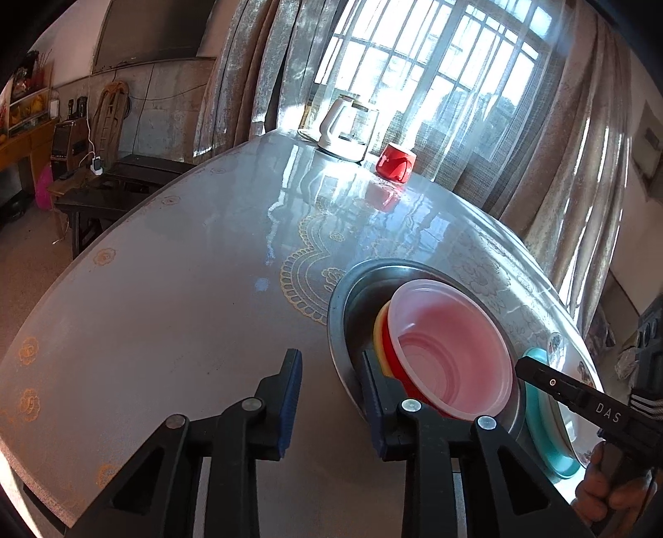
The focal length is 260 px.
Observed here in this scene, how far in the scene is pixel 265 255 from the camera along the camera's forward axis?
0.25 m

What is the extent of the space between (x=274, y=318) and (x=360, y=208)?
271mm

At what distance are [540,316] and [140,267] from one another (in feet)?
2.10

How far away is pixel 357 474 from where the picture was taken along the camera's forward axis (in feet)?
0.43

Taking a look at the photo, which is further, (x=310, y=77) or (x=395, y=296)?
(x=310, y=77)

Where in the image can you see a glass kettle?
(343,128)

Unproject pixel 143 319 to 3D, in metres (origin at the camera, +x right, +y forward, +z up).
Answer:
(-0.140, 0.154, -0.022)

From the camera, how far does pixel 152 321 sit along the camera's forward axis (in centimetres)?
15.6

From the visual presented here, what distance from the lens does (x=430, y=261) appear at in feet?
1.16

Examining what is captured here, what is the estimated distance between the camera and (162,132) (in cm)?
100.1

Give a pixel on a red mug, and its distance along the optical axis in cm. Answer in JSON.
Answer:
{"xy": [395, 163], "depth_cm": 55.3}

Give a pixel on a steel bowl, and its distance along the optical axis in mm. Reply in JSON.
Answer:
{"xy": [341, 301], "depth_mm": 157}

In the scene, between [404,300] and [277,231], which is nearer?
[404,300]

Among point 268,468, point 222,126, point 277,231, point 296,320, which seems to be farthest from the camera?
point 222,126

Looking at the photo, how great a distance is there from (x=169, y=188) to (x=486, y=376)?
420 millimetres

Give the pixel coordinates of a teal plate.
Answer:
(535, 414)

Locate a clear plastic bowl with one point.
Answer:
(451, 343)

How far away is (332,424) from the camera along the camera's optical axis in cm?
15.2

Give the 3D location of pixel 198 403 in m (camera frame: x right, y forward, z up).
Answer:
(-0.081, 0.132, -0.071)

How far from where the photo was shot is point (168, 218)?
0.781ft

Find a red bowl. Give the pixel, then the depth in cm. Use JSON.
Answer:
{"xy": [394, 360], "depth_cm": 13.3}

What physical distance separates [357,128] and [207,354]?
81.0cm

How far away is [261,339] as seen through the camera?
182 millimetres
